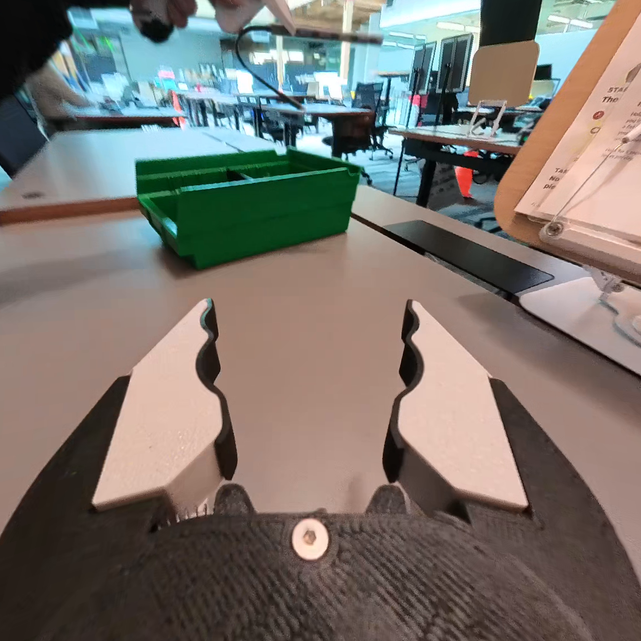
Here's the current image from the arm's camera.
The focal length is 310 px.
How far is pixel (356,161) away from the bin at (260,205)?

516.8 centimeters

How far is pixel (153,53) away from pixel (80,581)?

686.8 centimeters

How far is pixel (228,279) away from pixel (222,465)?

33.9 centimeters

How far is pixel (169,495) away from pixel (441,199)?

299.3 centimeters

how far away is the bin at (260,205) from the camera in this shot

39.8 centimeters

